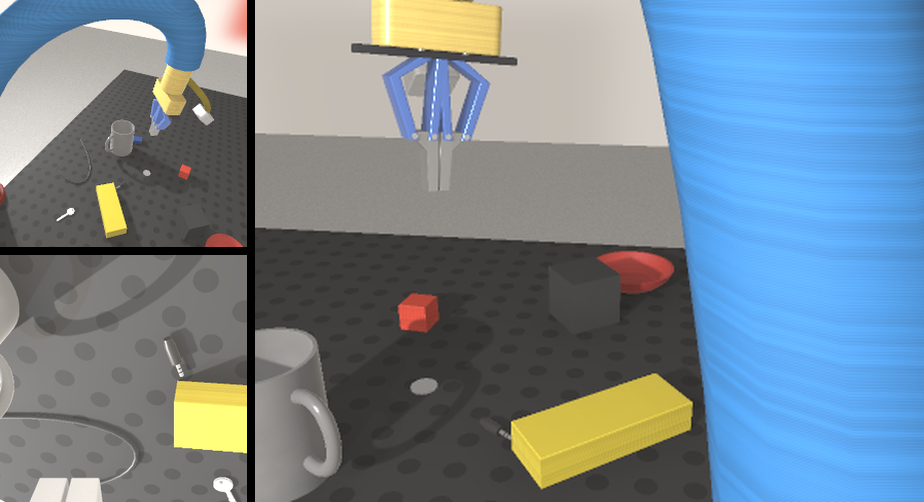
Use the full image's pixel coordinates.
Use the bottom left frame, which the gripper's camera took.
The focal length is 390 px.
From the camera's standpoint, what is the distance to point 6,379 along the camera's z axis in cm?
31.2

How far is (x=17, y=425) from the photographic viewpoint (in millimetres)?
395

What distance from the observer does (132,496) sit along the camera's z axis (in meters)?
0.432

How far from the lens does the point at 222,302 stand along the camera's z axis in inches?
10.62

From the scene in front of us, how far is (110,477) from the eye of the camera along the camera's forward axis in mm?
418

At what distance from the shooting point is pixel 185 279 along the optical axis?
0.266m

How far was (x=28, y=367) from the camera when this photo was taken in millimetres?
345

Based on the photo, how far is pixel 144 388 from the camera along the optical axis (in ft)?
1.090
